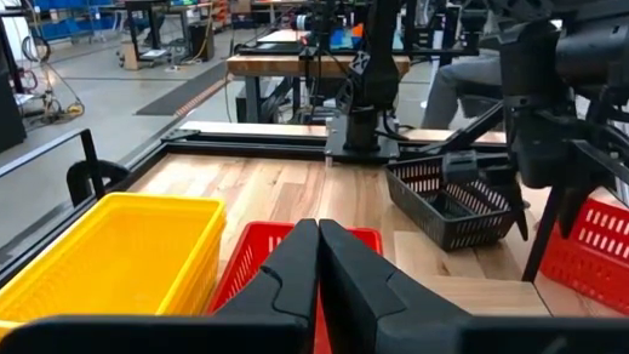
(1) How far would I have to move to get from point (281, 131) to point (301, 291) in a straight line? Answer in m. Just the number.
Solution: 0.760
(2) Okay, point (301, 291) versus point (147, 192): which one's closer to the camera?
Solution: point (301, 291)
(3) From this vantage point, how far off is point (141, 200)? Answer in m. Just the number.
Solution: 0.346
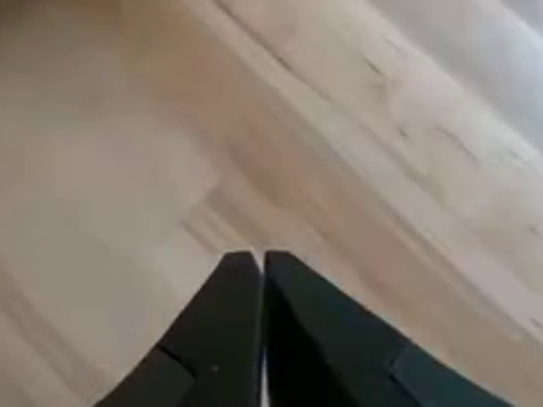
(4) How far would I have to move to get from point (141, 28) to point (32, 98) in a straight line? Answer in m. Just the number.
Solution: 0.048
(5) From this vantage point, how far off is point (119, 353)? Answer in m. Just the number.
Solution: 0.227
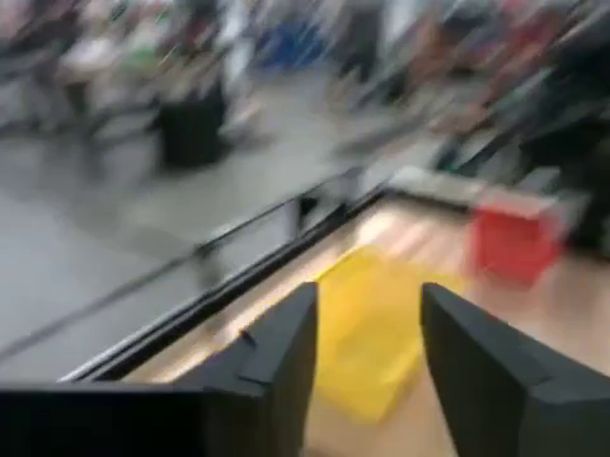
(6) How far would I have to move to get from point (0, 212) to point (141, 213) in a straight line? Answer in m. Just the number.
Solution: 0.904
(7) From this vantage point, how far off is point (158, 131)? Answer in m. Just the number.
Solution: 3.384
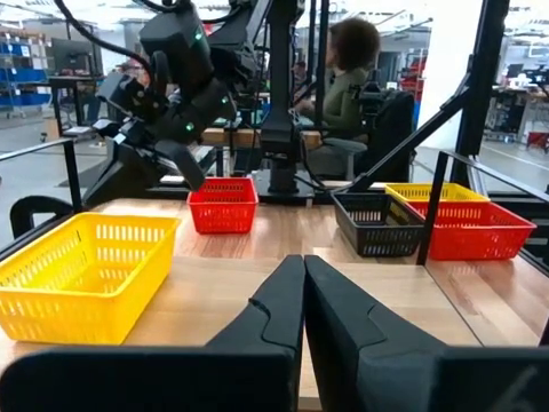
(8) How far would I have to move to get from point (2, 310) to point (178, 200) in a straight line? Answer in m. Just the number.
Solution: 0.488
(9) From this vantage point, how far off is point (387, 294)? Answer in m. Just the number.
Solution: 0.384
